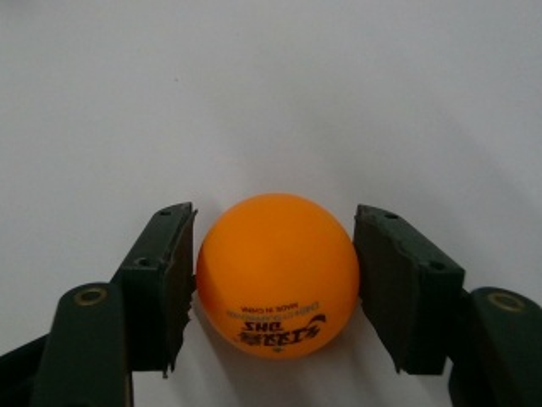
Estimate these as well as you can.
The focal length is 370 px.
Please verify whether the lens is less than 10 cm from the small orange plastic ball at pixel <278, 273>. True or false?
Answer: True
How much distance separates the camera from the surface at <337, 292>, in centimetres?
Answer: 7.2 cm
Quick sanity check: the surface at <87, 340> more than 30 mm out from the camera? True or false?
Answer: True
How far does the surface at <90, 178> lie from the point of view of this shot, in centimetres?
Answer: 12.5 cm
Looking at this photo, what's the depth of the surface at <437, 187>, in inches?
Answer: 4.9 in
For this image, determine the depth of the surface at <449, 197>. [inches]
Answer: 4.9 in
